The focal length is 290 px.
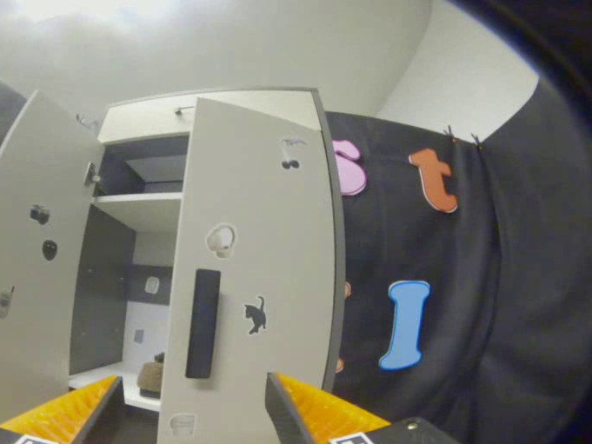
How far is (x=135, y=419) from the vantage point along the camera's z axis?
1.535ft

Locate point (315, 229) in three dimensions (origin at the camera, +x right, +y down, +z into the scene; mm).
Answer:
(31, 13, 447)

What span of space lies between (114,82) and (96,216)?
1782 millimetres

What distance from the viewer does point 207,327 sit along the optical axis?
280 mm

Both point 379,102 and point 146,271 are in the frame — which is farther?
point 379,102

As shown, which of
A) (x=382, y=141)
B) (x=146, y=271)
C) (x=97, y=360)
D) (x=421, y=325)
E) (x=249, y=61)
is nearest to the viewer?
(x=97, y=360)

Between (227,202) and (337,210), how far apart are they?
0.681 ft

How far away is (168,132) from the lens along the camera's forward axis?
0.54 meters

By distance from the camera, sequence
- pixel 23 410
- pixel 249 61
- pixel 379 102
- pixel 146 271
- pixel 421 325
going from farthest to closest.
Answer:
1. pixel 379 102
2. pixel 249 61
3. pixel 421 325
4. pixel 146 271
5. pixel 23 410

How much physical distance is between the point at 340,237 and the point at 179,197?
0.32 metres

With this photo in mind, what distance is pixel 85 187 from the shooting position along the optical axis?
0.45 metres

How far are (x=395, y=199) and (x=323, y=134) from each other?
46.1 cm

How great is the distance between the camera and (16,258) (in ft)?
0.82

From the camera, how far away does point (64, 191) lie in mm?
381

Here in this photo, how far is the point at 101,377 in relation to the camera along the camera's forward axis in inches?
16.00

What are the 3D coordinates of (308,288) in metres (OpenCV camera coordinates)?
(0.021, 0.109, 0.406)

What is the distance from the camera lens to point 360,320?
2.563ft

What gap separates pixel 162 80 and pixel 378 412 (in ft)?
8.07

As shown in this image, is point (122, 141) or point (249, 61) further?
point (249, 61)

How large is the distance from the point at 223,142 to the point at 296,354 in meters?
0.37

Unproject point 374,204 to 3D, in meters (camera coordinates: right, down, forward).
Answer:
(0.262, -0.070, 0.899)

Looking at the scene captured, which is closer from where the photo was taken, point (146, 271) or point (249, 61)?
point (146, 271)

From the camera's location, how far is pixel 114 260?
0.58 meters
